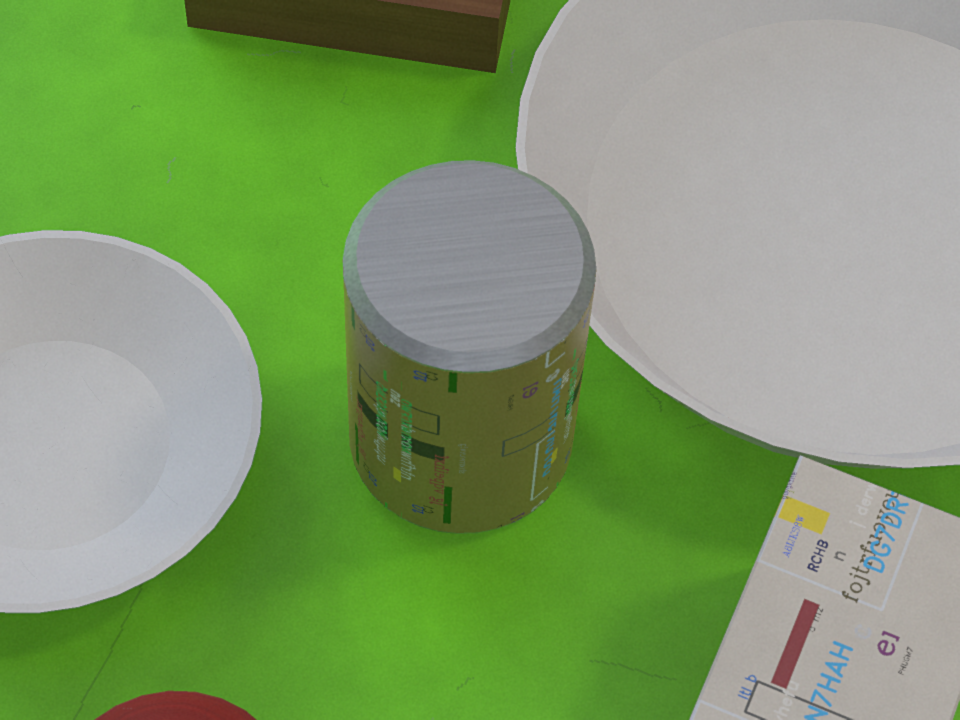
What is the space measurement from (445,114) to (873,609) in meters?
0.27

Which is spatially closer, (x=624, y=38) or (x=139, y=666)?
(x=139, y=666)

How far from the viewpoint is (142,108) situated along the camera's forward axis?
806 millimetres

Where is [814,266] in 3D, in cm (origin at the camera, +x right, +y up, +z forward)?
(11.7, 3.3, 77.5)

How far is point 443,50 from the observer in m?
0.81

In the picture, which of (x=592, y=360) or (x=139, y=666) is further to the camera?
(x=592, y=360)

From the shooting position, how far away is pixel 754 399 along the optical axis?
0.75 meters

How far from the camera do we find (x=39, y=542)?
710mm

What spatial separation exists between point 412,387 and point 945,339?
0.703 ft

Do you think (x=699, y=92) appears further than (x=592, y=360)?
Yes

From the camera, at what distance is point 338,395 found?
2.449ft

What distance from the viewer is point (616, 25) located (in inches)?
31.39

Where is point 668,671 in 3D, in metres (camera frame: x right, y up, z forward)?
(0.059, -0.098, 0.698)

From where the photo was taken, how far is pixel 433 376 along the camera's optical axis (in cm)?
63.4

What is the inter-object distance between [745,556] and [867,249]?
0.13 metres

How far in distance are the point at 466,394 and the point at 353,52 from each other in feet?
0.74

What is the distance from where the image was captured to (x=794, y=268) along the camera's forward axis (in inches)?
30.48

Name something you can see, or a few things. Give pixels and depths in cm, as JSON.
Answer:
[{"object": "can", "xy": [465, 343], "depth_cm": 62.9}]
